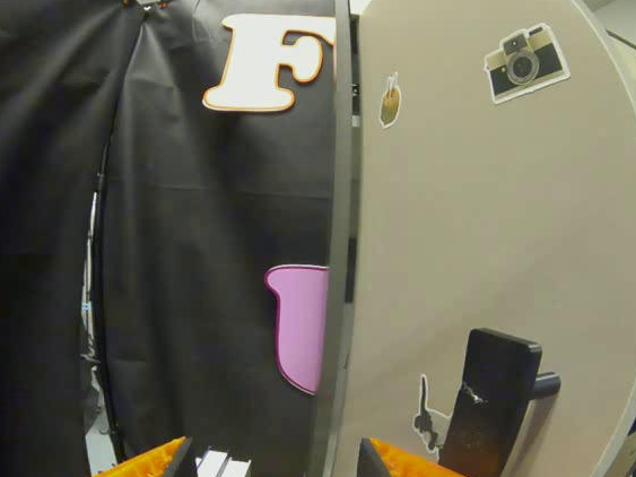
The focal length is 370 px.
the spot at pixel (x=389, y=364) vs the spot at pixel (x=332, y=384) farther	spot at pixel (x=332, y=384)
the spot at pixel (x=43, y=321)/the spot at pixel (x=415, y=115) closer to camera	spot at pixel (x=415, y=115)
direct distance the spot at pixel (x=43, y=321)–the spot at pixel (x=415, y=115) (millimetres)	639
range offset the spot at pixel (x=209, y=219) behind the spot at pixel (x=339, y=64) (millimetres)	339
